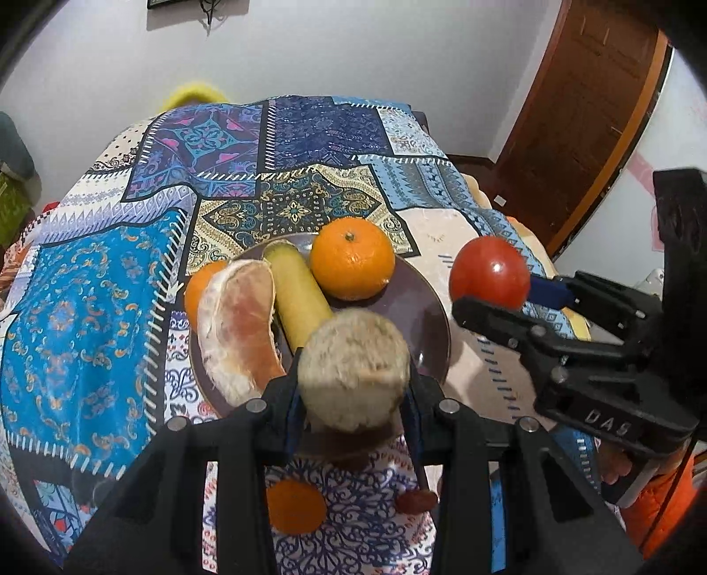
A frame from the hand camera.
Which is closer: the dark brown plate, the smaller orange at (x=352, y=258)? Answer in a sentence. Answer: Looking at the dark brown plate and the smaller orange at (x=352, y=258), the camera sits closer to the smaller orange.
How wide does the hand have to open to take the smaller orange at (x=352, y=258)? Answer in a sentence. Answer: A grasp on the smaller orange at (x=352, y=258) requires a jaw opening of about 2.5 in.
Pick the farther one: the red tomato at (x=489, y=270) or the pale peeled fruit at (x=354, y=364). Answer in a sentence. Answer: In this photo, of the red tomato at (x=489, y=270) and the pale peeled fruit at (x=354, y=364), the more distant one is the red tomato.
